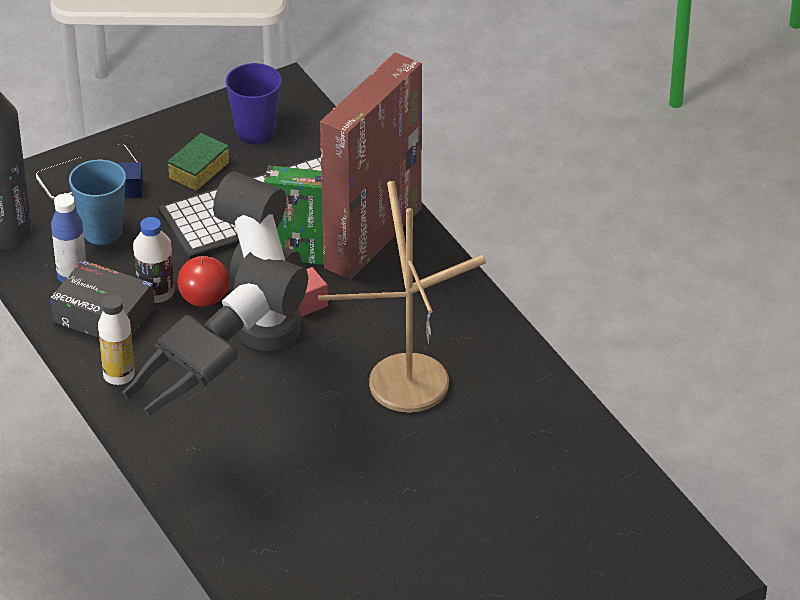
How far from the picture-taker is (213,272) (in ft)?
13.923

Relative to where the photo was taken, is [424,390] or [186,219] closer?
[424,390]

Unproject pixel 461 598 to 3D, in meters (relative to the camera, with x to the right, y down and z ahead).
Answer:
(0.085, 0.410, 3.855)

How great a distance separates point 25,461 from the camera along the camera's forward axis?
4996mm

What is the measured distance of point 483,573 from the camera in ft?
12.758

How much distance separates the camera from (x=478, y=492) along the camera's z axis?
4.001 meters

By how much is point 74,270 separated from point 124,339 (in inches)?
8.43

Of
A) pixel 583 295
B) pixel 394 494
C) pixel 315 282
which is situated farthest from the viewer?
pixel 583 295

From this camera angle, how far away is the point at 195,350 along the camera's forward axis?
3933mm

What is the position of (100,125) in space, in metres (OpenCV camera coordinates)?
(-0.607, -0.354, 5.686)

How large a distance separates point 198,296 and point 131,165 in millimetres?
331

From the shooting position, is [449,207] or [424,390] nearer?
[424,390]

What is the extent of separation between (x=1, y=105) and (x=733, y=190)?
1820 mm

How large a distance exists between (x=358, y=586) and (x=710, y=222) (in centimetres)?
181.2

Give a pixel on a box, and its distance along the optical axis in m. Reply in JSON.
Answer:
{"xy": [369, 159], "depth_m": 4.224}

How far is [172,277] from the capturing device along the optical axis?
168.72 inches

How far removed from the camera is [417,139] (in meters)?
4.340

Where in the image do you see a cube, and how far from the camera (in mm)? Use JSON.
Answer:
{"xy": [133, 179], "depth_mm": 4446}

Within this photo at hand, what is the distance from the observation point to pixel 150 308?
427.1 cm
